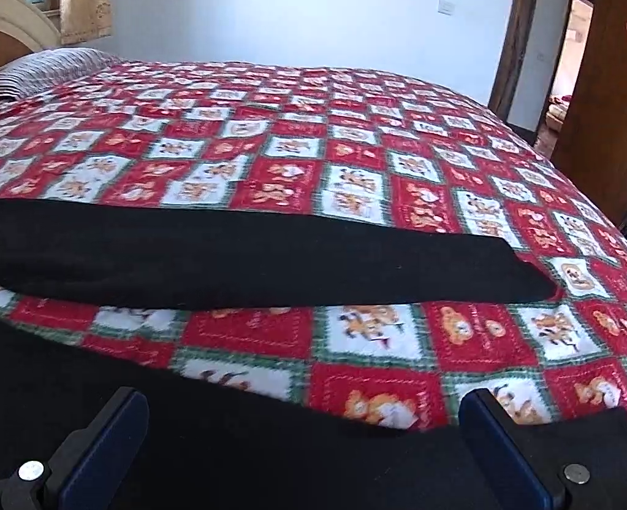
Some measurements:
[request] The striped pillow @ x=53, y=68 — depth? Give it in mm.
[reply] Approx. 986 mm.
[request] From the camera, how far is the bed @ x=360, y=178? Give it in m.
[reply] Approx. 0.507 m.
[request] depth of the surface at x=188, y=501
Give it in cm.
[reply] Approx. 16.3 cm.
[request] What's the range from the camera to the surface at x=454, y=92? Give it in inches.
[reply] Approx. 50.1 in.
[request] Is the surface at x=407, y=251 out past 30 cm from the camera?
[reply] Yes.
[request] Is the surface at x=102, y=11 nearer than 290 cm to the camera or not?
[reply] Yes.
